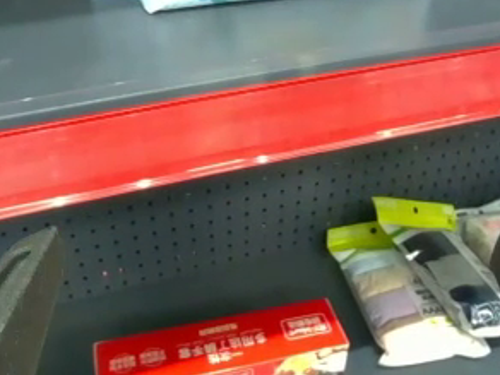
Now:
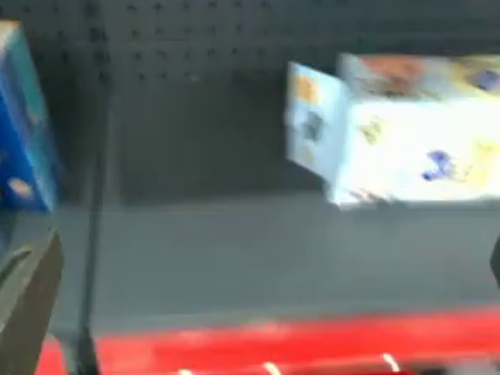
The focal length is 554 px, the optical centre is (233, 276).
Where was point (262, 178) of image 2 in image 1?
[51, 10]
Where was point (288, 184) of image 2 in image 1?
[82, 9]
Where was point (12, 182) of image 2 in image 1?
out of view
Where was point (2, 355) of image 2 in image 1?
on the gripper
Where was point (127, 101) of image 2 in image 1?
out of view
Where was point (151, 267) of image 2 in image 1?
out of view
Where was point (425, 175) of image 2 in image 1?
out of view
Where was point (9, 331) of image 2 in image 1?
on the gripper
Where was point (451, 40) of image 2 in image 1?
out of view
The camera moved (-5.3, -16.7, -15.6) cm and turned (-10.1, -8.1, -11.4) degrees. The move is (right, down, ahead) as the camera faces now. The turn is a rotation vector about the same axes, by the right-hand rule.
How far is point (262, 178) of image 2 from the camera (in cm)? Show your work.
Same point in image 1: (51, 10)
Lens distortion: small
With the camera's turn undone = (51, 10) rotated by (10.1, 8.1, 11.4) degrees = (189, -138)
Shift in y = -138 - 178 = -316 px
Pixels from centre = -138 - 276 = -414 px
Depth = (focal length * move down - pixels from centre * move ahead) / shift = (554 * (-16.7) - (-414) * (-15.6)) / (-316) = (-9251.8 - 6458.4) / (-316) = -15710.2 / (-316) = 49.7 cm
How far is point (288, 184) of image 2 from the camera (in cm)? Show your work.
Same point in image 1: (82, 9)
Lens distortion: small
With the camera's turn undone = (82, 9) rotated by (10.1, 8.1, 11.4) degrees = (221, -136)
Shift in y = -136 - 184 = -320 px
Pixels from centre = -136 - 276 = -412 px
Depth = (focal length * move down - pixels from centre * move ahead) / shift = (554 * (-16.7) - (-412) * (-15.6)) / (-320) = (-9251.8 - 6427.2) / (-320) = -15679 / (-320) = 49.0 cm
